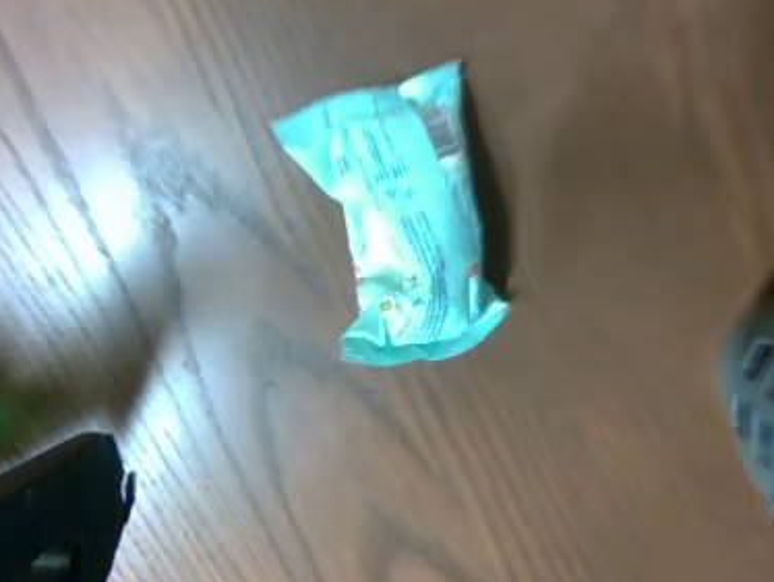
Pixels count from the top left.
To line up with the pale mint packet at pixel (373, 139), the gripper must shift left.
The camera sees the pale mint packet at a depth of 26.4 cm.
